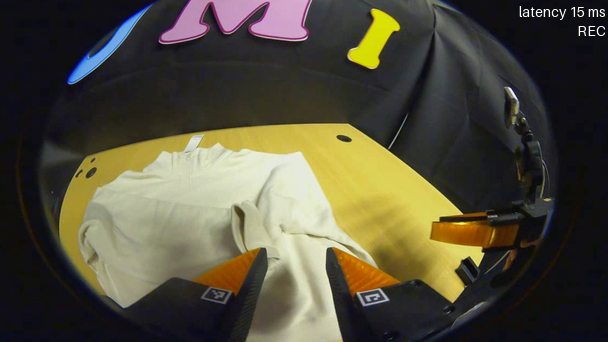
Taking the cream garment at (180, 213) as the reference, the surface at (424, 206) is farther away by 16.4 centimetres.
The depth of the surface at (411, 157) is 65.7 centimetres.
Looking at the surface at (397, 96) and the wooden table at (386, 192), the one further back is the surface at (397, 96).
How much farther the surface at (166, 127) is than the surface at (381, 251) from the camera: 12.6 centimetres.
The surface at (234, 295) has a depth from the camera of 6.3 centimetres.
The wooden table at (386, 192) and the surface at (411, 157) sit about 41.6 centimetres from each other.
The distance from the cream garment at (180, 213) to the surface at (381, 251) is 33.3 centimetres.
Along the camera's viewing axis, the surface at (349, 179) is 37.9 centimetres out.
